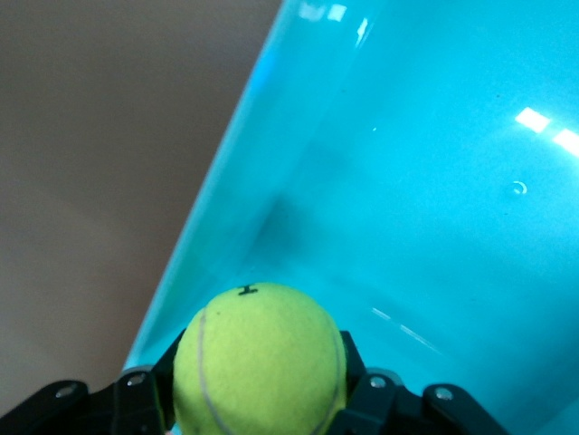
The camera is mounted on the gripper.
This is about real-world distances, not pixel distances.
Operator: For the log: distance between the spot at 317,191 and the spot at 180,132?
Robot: 9.5 cm.
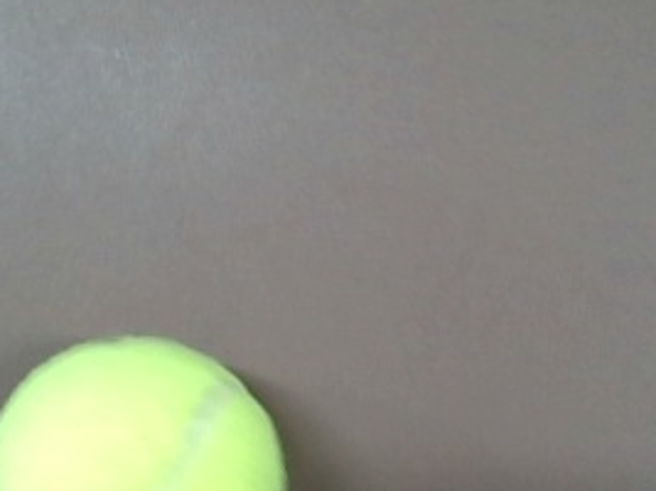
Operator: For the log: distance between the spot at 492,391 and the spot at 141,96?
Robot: 12.4 cm.
